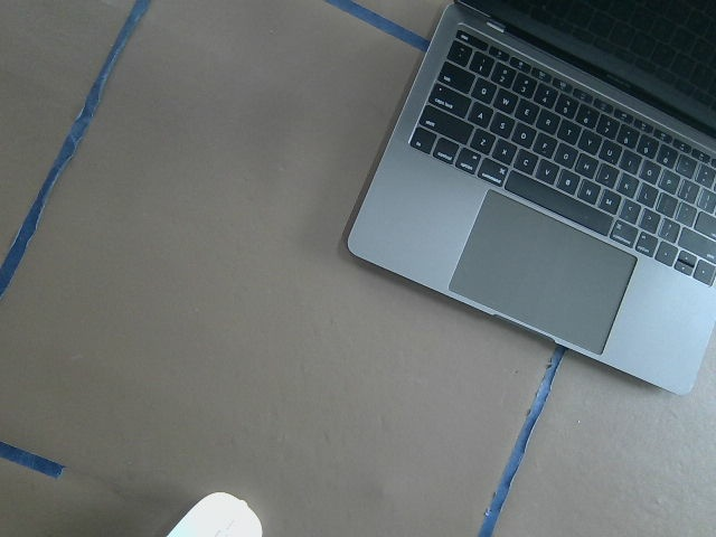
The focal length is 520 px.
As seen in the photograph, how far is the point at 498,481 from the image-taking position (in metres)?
0.405

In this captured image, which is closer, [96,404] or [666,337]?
[96,404]

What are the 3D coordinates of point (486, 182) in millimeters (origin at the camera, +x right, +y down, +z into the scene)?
(99, -69, 405)

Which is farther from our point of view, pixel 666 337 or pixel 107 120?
pixel 666 337

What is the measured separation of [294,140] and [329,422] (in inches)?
8.37

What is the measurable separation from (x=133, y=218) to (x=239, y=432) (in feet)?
0.565

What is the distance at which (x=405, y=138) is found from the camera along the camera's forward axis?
39.7cm

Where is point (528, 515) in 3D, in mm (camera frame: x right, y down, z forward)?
(133, 191, 407)

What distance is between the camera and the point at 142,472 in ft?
1.209

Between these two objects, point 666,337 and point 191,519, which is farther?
point 666,337

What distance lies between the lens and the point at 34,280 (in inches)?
14.27

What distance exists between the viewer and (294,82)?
0.392 m

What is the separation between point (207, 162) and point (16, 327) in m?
0.175

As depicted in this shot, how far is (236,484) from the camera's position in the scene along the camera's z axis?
37.8 cm

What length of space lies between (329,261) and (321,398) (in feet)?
0.338

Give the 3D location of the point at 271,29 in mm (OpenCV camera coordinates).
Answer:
(-65, -182, 391)

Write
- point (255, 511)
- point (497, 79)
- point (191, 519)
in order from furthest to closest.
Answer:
point (497, 79)
point (255, 511)
point (191, 519)

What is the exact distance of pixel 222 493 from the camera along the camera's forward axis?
36.8 centimetres

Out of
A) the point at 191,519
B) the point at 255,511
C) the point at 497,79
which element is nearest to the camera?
the point at 191,519

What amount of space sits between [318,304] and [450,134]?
16.5 centimetres

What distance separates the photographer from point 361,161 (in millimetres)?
397

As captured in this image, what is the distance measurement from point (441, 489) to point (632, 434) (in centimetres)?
16.4

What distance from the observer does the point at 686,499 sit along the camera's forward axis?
1.399 feet
